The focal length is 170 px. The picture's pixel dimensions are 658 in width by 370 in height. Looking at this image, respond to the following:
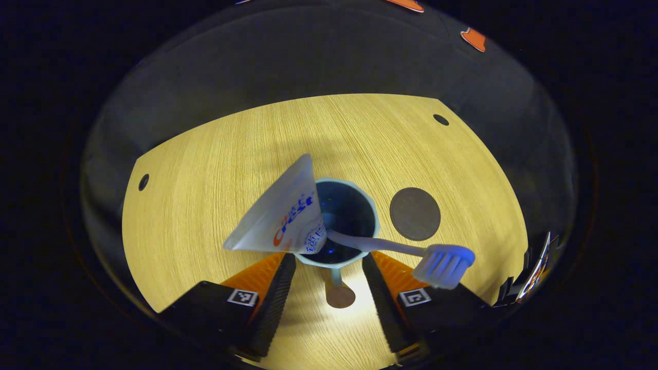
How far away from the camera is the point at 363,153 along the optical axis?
1.005 feet

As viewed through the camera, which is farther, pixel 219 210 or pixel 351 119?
pixel 351 119

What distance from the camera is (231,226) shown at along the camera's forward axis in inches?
8.73

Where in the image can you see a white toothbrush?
(442,263)

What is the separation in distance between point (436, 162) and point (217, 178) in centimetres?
45.9

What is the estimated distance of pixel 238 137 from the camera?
0.997 ft

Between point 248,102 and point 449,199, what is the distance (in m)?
0.531

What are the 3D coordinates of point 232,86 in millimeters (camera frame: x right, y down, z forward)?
(-226, -272, 258)

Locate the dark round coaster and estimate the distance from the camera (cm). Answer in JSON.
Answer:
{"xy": [415, 214], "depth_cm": 25.3}

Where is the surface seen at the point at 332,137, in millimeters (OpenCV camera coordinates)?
(6, -120, 320)

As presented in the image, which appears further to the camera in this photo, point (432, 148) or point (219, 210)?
point (432, 148)

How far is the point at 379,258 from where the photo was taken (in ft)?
0.387

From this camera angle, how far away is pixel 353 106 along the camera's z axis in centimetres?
37.0

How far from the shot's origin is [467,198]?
0.893ft

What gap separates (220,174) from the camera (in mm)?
263

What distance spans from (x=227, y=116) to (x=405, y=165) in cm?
45.3

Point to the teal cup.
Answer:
(376, 222)

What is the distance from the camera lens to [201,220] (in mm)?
219

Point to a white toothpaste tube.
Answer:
[280,214]

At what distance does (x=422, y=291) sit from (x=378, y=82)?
525 mm
